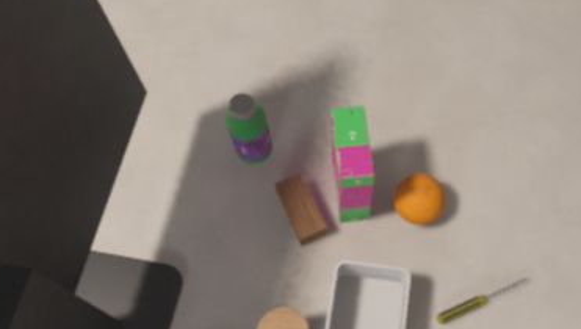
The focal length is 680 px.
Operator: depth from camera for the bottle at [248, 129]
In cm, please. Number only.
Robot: 89.1
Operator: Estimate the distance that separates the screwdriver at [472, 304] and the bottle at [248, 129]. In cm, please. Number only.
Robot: 36.9
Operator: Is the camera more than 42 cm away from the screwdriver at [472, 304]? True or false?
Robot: true
